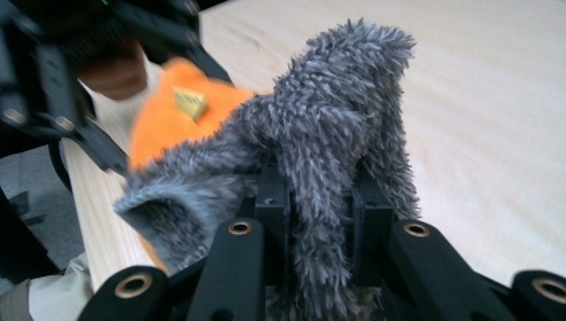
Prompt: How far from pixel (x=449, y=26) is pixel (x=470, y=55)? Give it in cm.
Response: Approx. 7 cm.

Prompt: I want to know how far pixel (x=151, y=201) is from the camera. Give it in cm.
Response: Approx. 11 cm.

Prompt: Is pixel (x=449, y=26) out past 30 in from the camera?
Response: No.

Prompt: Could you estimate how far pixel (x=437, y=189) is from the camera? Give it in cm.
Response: Approx. 21 cm.

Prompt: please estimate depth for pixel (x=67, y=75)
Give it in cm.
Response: Approx. 15 cm.

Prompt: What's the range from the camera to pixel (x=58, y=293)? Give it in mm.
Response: Approx. 282 mm.

